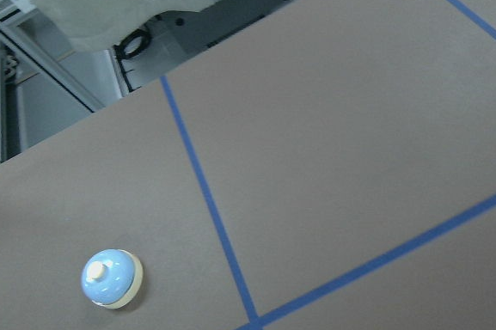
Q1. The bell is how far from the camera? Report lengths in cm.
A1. approx. 42.3 cm

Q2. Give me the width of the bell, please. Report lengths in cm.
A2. approx. 6.4 cm

